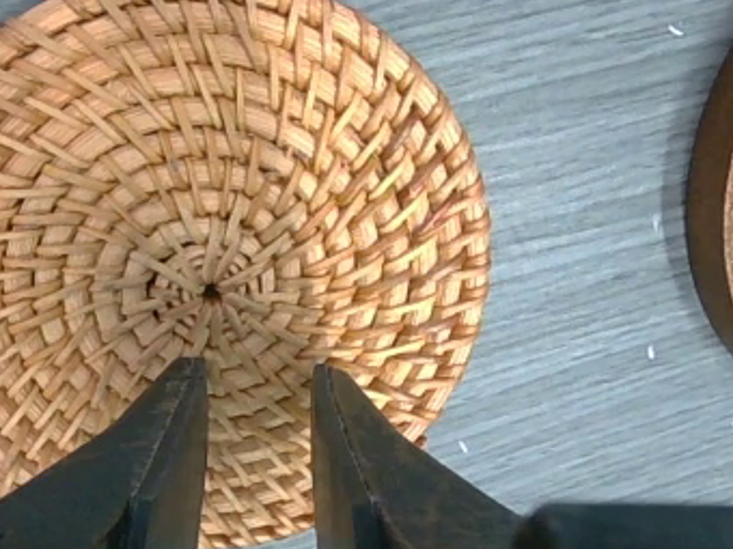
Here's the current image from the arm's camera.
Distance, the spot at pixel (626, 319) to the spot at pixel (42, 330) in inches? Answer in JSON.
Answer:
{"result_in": 4.4}
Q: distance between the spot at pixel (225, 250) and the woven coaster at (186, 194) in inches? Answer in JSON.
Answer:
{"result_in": 0.5}
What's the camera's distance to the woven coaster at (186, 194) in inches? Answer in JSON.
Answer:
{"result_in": 5.4}
